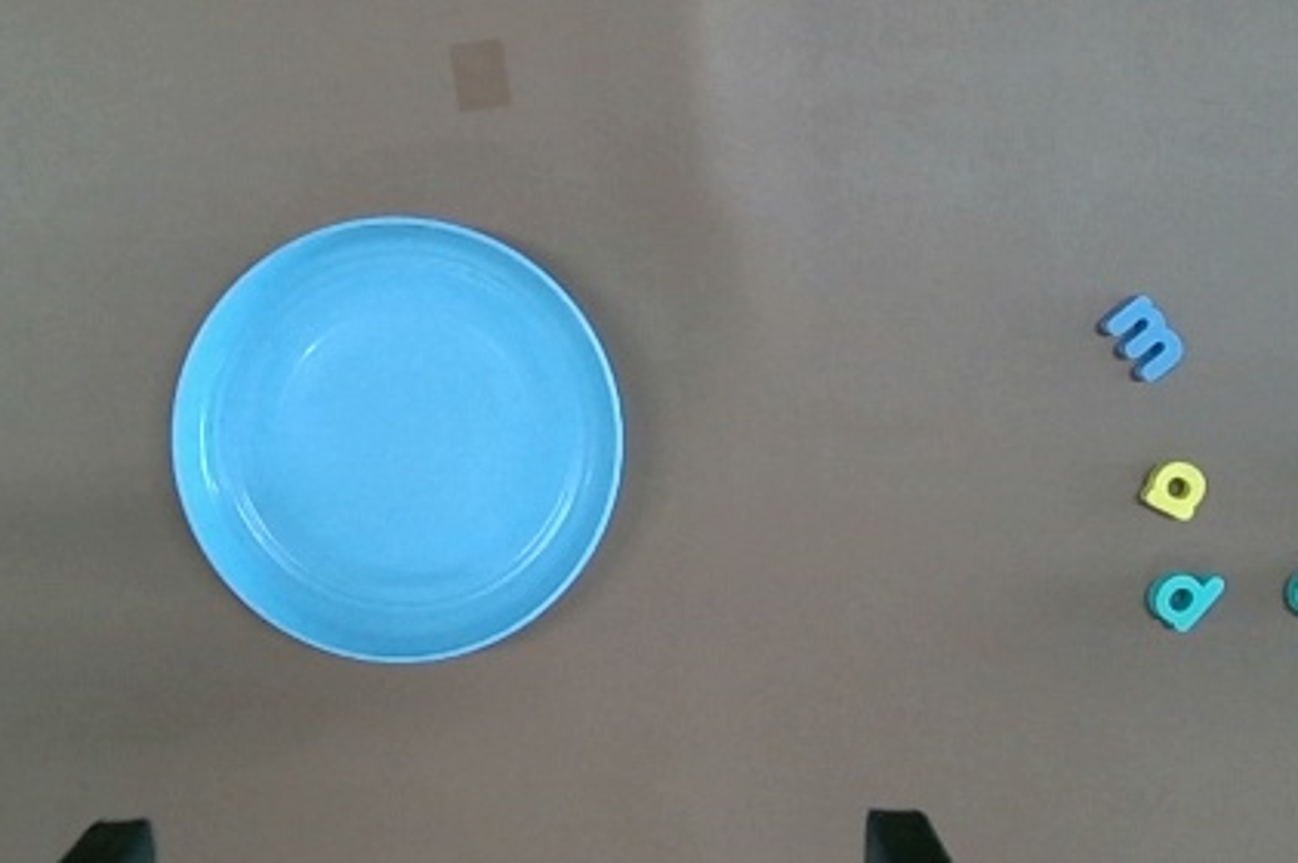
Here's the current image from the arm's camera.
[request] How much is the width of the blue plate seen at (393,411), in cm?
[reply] 19.7
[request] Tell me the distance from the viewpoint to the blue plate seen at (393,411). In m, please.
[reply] 0.544
